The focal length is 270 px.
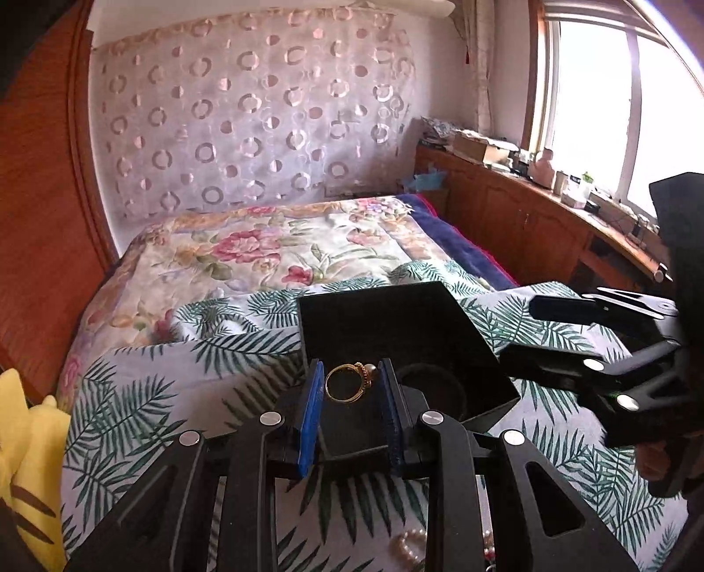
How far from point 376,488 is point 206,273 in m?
0.837

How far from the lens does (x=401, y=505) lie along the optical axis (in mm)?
139

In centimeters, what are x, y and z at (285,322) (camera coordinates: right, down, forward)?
(-15.8, 5.5, 63.2)

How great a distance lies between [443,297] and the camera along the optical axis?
0.732ft

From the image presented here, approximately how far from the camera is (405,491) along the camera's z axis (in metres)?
0.147

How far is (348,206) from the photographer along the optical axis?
1.261 metres

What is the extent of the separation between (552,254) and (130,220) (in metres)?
2.725

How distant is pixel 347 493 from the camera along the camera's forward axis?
14.6 cm

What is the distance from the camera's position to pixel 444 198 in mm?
1729

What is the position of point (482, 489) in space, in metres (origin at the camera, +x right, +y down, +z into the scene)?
(0.093, 0.135, 0.141)

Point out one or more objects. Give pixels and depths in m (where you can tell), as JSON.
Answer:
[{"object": "black box", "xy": [440, 335], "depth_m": 0.228}, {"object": "gold ring", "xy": [350, 382]}]

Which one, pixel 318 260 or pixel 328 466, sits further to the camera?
pixel 318 260

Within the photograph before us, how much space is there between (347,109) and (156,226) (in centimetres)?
145.6

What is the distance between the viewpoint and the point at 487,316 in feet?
0.935

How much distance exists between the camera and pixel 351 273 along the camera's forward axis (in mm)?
826

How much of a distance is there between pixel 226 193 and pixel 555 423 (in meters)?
2.050

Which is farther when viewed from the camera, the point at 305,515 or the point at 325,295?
the point at 325,295

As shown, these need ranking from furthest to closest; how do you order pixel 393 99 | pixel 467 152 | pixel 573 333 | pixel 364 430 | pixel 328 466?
1. pixel 393 99
2. pixel 467 152
3. pixel 573 333
4. pixel 364 430
5. pixel 328 466
